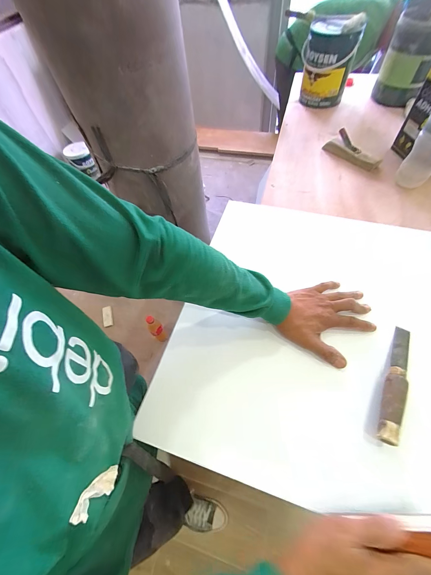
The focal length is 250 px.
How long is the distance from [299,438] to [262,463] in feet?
0.222

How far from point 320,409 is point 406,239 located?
46.2cm

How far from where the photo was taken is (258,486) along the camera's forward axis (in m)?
0.354

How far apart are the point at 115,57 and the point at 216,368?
0.645 meters

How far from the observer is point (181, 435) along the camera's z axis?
39.5cm

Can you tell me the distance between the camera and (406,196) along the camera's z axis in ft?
2.280

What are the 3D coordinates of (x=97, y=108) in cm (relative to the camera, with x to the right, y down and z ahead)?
(-27.8, -42.2, 58.2)

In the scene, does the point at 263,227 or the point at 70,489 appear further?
the point at 263,227

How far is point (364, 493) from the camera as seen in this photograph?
34.0cm

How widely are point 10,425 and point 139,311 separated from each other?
953 millimetres

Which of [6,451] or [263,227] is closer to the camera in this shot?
[6,451]

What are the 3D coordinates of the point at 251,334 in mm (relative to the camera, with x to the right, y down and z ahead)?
(69, 91, 474)

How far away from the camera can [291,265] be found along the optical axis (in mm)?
700

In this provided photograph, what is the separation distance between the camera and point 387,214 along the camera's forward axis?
26.58 inches

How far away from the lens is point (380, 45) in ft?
5.152

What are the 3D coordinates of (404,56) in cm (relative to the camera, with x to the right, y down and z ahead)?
(67.1, -82.0, 87.7)

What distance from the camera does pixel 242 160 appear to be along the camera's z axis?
1.728m

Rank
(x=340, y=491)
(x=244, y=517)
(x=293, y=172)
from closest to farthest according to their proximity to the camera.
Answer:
(x=340, y=491) → (x=293, y=172) → (x=244, y=517)

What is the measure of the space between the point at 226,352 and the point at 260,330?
0.077m

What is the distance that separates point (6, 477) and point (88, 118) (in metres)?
0.730

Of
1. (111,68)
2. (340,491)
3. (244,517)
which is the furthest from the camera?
(244,517)

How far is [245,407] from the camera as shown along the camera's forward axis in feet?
1.349

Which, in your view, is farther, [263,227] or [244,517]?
[244,517]
